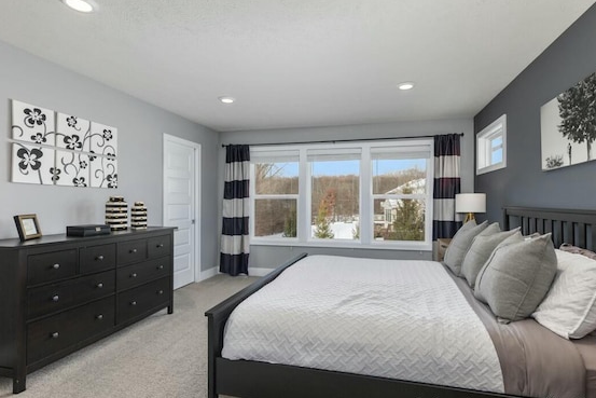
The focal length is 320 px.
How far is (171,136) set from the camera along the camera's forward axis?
172 inches

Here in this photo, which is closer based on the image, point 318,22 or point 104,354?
point 318,22

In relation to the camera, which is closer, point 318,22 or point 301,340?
point 301,340

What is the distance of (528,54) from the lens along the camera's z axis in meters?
2.61

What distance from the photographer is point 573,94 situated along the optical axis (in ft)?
6.94

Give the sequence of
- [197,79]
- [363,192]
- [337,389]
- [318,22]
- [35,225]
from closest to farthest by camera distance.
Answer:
[337,389]
[318,22]
[35,225]
[197,79]
[363,192]

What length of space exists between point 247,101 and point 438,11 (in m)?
2.39

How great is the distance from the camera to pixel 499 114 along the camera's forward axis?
3.54m

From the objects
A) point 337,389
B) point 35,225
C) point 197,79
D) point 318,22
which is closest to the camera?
point 337,389

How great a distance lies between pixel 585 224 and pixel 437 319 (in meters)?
1.25

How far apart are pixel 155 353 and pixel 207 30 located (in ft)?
8.30

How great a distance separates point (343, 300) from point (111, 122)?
10.0 ft

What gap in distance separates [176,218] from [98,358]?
2207 millimetres

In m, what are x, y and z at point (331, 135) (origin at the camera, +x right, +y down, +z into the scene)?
(0.52, -1.00, 5.06)

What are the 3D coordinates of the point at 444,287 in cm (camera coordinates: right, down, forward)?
(103, 62, 225)

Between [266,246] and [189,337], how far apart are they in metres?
2.48

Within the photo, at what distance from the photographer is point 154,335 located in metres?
3.00

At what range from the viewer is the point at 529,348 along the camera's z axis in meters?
1.43

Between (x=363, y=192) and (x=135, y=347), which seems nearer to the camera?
(x=135, y=347)

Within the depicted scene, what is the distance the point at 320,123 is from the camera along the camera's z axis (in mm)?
4918

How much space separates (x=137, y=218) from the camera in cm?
338

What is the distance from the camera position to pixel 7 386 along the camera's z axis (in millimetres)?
2189

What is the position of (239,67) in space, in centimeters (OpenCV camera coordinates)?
(-52, -118, 289)
